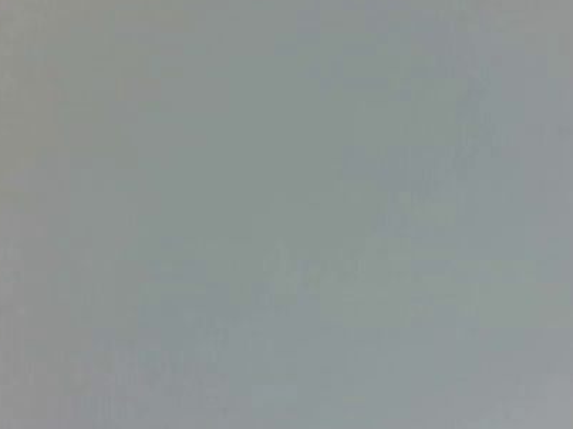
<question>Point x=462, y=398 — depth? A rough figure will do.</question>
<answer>0.54 metres</answer>
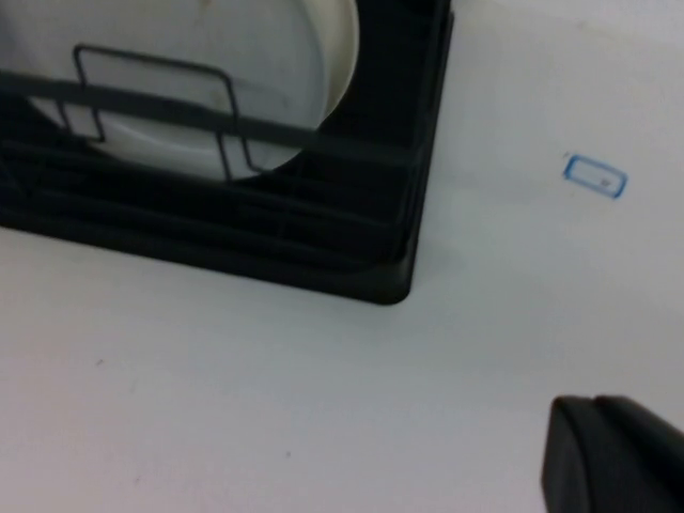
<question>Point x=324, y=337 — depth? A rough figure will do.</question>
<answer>0.37 metres</answer>
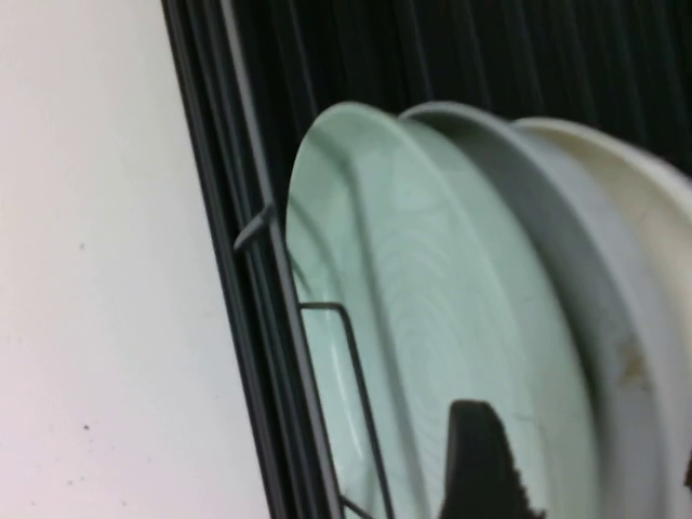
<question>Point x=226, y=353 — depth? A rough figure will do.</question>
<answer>0.31 metres</answer>
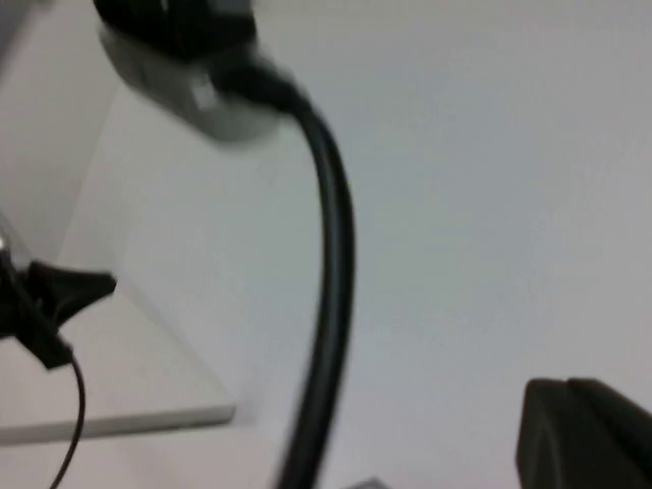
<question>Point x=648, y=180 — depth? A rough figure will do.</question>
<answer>0.59 metres</answer>
